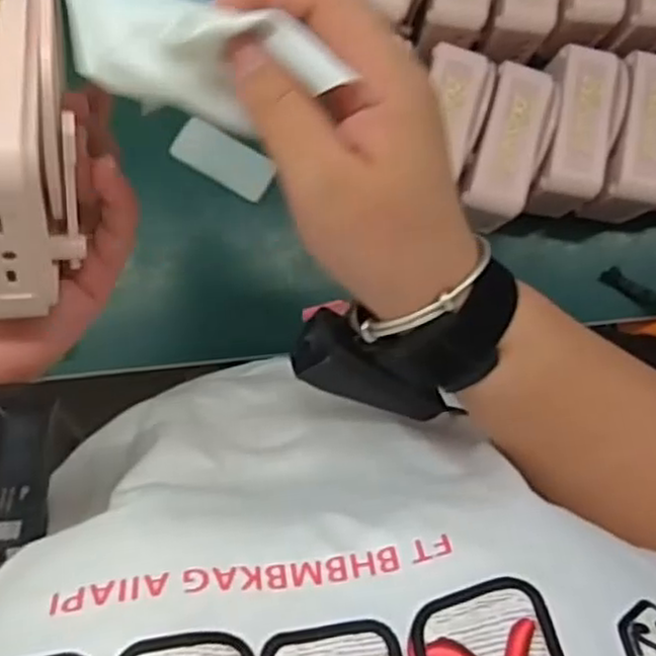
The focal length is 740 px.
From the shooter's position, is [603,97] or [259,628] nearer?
[259,628]

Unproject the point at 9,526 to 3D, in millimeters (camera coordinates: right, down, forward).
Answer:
(-130, 81, 304)

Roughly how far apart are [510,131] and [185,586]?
1.511 ft

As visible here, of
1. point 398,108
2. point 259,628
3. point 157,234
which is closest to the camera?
point 259,628

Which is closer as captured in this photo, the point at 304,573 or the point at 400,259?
the point at 304,573

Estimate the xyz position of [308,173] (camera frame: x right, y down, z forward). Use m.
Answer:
(-0.007, -0.054, 0.252)

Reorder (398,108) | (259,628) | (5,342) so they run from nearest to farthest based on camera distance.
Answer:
(259,628)
(398,108)
(5,342)

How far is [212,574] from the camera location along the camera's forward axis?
229mm

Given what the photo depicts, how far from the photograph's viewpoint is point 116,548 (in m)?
0.240

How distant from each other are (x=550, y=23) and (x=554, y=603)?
517 millimetres

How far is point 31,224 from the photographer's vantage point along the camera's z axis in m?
0.255

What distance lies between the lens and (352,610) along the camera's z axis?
0.226 m

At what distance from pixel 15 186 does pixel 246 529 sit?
136mm

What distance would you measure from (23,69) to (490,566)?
223 millimetres

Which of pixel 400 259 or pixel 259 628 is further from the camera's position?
pixel 400 259

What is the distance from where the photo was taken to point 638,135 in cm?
58.3

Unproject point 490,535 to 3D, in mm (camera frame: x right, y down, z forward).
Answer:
(51, 65, 236)

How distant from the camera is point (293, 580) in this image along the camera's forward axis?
0.759ft

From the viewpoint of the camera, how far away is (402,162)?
0.832 feet

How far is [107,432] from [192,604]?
19.9 cm

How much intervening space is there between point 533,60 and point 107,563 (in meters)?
0.586

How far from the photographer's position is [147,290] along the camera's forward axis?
26.33 inches

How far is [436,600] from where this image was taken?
0.224 meters
